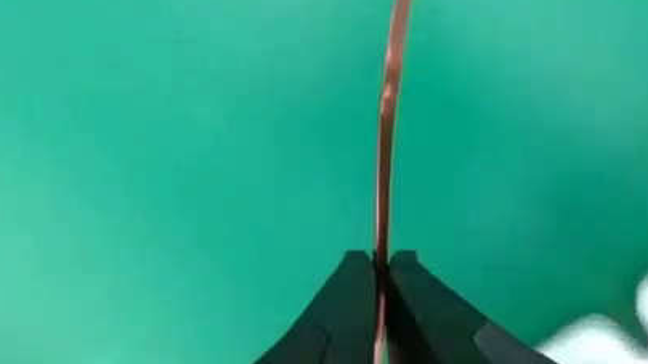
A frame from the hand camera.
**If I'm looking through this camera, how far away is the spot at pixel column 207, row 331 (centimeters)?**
19.6cm

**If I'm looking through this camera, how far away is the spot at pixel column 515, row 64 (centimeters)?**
15.6cm

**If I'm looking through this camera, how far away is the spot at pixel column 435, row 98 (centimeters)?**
16.2cm

